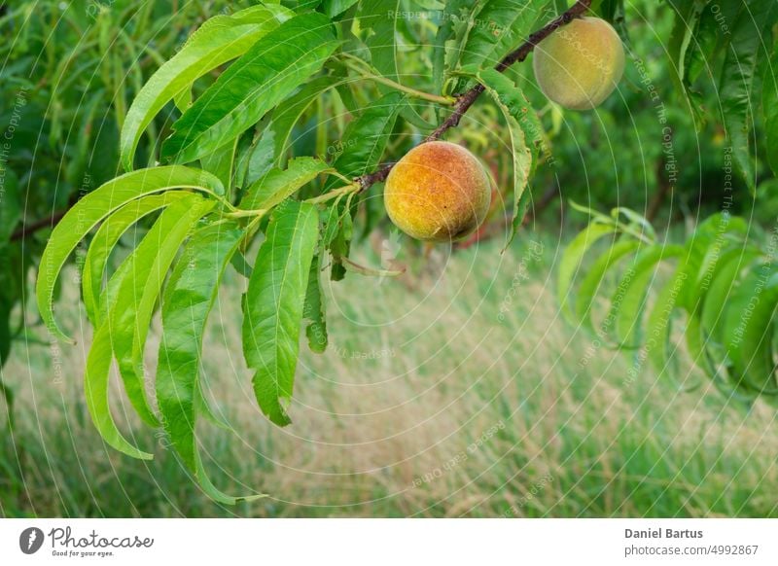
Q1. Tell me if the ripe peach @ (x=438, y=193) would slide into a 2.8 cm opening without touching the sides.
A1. no

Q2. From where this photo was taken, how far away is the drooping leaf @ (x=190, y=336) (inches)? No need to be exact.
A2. 29

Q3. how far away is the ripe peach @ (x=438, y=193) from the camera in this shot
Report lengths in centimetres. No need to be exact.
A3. 77

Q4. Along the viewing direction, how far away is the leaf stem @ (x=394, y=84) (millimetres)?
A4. 808

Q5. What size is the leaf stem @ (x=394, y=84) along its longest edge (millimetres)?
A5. 68

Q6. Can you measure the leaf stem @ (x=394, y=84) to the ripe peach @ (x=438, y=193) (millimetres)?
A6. 81

